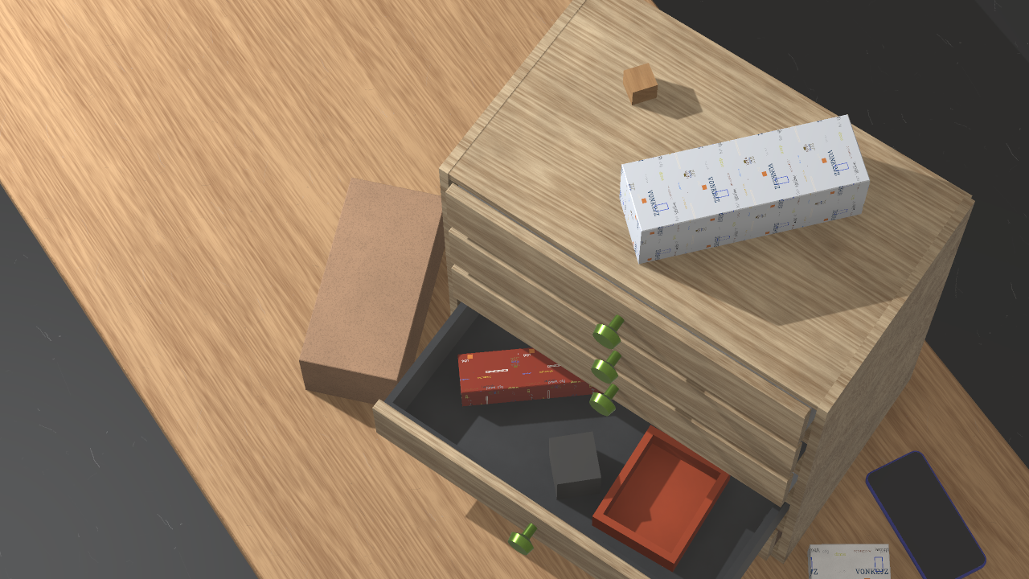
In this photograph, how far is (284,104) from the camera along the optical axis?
2.860 meters

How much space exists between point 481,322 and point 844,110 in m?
1.346

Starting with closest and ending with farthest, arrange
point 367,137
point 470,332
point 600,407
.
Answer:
point 600,407 → point 470,332 → point 367,137

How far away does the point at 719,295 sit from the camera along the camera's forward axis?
7.461ft

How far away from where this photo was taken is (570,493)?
8.343ft

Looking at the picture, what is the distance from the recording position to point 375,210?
8.882 feet

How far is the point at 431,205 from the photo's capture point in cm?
270.9

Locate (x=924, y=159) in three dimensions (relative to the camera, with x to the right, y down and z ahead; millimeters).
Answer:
(628, -199, 3792)

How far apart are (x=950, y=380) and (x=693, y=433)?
0.406 m

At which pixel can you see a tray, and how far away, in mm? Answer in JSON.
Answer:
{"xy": [660, 498], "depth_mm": 2552}

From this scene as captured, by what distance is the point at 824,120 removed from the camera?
89.28 inches

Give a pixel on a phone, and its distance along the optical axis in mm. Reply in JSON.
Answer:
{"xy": [925, 519], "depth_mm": 2639}

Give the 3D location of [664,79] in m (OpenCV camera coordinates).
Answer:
(0.143, -0.201, 2.367)

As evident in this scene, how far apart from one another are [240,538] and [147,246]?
365 mm

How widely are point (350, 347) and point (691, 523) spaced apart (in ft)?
1.365

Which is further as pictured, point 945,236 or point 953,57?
point 953,57

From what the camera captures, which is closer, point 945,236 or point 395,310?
point 945,236

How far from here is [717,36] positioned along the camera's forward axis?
3884 mm

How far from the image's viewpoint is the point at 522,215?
2.309 m
